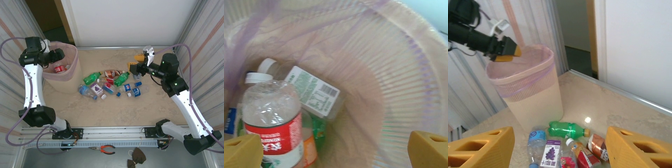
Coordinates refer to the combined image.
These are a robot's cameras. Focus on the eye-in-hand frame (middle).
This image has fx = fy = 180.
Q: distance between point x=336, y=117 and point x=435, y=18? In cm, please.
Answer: 55.1
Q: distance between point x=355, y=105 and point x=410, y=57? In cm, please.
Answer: 12.7
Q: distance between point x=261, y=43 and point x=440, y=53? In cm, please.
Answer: 23.1
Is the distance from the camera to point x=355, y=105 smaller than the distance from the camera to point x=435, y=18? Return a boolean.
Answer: True
